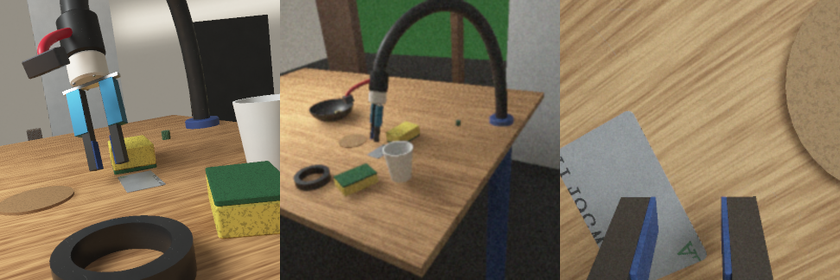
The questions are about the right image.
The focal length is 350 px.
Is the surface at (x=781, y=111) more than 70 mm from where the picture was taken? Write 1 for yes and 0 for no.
1
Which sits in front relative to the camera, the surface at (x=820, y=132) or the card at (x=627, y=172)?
The surface at (x=820, y=132)
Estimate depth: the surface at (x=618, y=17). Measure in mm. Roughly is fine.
~172 mm
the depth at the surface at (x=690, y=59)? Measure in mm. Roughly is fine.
~167 mm
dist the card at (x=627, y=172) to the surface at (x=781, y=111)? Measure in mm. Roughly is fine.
~84 mm
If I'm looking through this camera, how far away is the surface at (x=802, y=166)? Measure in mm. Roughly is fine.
~163 mm
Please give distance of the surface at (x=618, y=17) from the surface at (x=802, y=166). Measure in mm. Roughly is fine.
~116 mm
